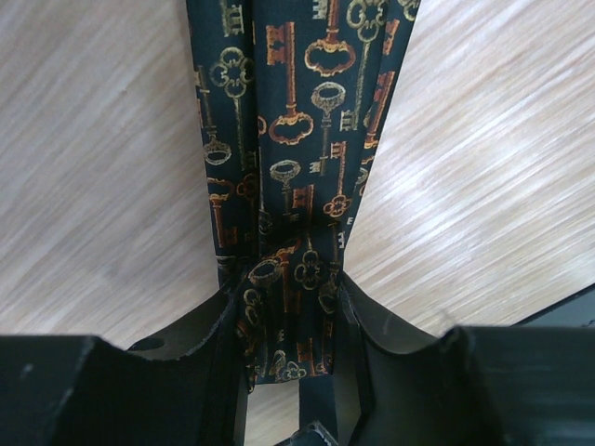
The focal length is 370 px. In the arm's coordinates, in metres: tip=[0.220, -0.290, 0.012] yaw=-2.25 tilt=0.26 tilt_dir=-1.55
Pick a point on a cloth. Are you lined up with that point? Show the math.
Cloth: pixel (296, 74)
Going straight down, the gripper lands at: (288, 261)
Gap right in the image ≈ 0.000 m
Gap up in the image ≈ 0.081 m
Image right, in the arm's axes = (cos(yaw), sin(yaw)) = (cos(-2.25), sin(-2.25)) = (-0.628, -0.778)
Image up, in the arm's axes = (-sin(yaw), cos(yaw)) = (0.778, -0.628)
Move = gap right × image right + gap up × image up = 0.000 × (-0.628, -0.778) + 0.081 × (0.778, -0.628) = (0.063, -0.051) m
Goal = tip + move = (0.220, -0.290) + (0.063, -0.051) = (0.283, -0.341) m
Distance to move = √(0.063² + (-0.051)²) = 0.081 m
Lined up (within 0.02 m)? 0.081 ≥ 0.02, so no
